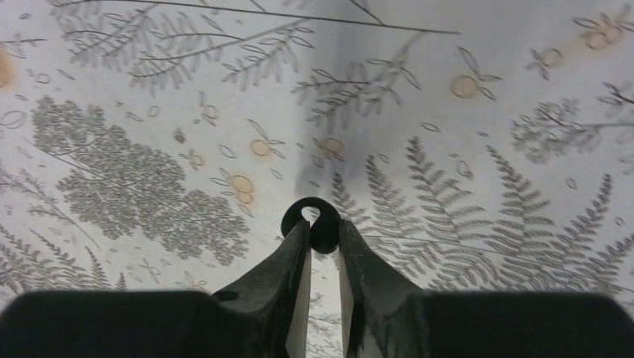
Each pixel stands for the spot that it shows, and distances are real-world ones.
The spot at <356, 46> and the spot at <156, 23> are 8.2 cm apart.
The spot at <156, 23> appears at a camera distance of 14.8 cm.
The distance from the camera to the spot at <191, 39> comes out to 14.7 cm.
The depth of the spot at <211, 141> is 17.0 cm.
